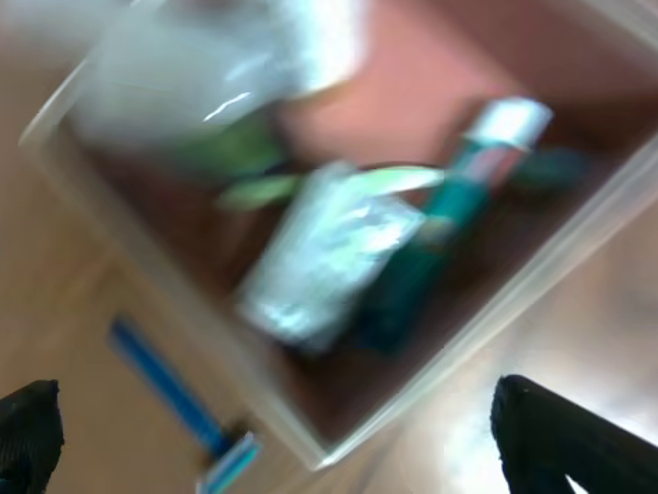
Q: Which way is the box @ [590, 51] from the gripper, left or right?
A: right
Q: wrist view, how much up or down to line the jaws with the box?
A: up by 6.2 centimetres
Q: How much approach distance remains between the fingertips and the box?
A: 12.6 centimetres
